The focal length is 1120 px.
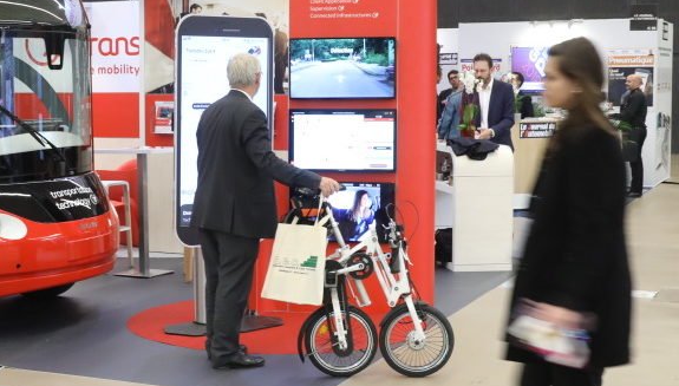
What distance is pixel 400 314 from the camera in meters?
5.49

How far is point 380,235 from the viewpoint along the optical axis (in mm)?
5969

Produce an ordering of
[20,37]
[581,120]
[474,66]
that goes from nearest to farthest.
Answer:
[581,120], [20,37], [474,66]

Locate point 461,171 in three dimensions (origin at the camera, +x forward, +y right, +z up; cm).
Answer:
(882, 92, 17)

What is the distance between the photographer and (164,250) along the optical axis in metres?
9.21

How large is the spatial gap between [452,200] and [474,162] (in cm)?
46

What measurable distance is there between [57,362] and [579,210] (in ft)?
11.0

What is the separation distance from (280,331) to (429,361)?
4.07 ft

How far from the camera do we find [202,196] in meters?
5.39

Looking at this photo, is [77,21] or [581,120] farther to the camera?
[77,21]

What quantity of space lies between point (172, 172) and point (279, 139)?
2433mm

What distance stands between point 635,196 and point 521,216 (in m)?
3.54

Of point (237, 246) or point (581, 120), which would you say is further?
point (237, 246)

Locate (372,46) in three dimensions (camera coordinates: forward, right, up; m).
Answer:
(6.46, 0.18, 0.84)

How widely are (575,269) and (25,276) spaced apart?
3.75 meters

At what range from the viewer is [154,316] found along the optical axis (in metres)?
6.84

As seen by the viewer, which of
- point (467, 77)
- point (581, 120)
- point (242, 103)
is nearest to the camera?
point (581, 120)

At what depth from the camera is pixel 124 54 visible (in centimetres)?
991

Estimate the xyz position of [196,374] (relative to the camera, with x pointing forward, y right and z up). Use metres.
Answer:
(5.47, -0.70, -0.90)

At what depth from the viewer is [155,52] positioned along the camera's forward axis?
8.77 m

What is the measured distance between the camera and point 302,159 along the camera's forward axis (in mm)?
6484

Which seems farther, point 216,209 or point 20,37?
point 20,37

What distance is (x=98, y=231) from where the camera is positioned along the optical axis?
6.53 meters
